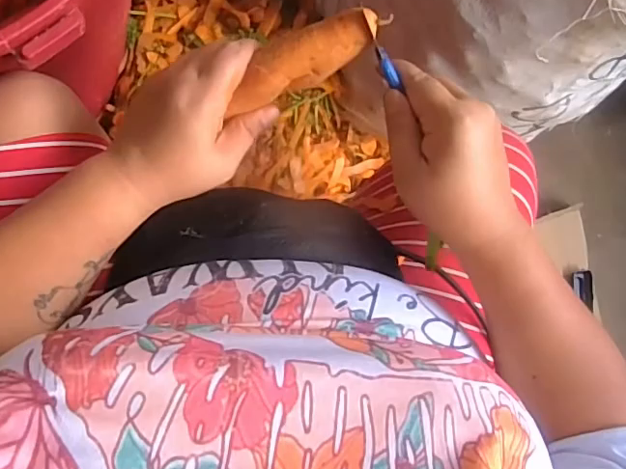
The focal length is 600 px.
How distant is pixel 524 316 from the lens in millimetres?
376

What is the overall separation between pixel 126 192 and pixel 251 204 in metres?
0.091

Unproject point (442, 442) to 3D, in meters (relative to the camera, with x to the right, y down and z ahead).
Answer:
(0.061, 0.094, 0.256)

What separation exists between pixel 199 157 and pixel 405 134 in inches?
5.33

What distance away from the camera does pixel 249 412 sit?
25.4 cm

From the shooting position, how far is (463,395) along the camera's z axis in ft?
0.896

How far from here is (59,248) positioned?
0.354 metres

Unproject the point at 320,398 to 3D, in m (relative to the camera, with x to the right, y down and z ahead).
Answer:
(0.005, 0.075, 0.264)

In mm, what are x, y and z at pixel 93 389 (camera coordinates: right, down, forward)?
(-95, 70, 244)

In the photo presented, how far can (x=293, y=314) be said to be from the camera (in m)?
0.342

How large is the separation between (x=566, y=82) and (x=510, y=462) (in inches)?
21.11

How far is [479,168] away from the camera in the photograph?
36.0cm

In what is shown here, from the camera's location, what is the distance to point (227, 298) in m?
0.348

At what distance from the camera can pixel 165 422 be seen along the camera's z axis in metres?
0.242

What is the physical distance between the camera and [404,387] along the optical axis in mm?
271
